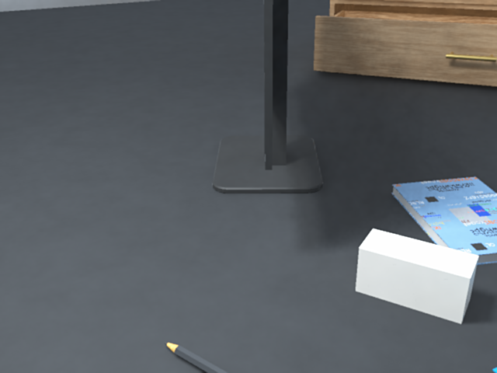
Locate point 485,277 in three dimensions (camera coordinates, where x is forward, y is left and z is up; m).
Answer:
(0.635, -0.273, -0.104)

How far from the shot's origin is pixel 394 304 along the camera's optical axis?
0.594 meters

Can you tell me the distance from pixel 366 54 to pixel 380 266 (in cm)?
87.5

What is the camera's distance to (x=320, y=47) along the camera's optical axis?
4.538 ft

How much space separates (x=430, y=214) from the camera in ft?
2.420

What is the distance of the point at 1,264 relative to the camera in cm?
67.4

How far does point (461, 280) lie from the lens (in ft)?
1.785

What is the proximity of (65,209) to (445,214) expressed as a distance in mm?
530

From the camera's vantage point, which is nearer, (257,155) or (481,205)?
(481,205)

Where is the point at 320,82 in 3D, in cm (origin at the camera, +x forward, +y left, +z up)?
(136.4, -17.7, 25.6)

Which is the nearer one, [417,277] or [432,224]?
[417,277]

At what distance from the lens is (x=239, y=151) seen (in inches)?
37.63

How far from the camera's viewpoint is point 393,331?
0.555 metres

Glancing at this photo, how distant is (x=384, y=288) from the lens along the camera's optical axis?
1.950ft

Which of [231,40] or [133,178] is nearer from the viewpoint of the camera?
[133,178]

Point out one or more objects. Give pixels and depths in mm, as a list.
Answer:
- block [416, 274]: 567 mm

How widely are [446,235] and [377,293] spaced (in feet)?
0.485

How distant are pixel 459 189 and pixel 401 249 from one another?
0.877ft
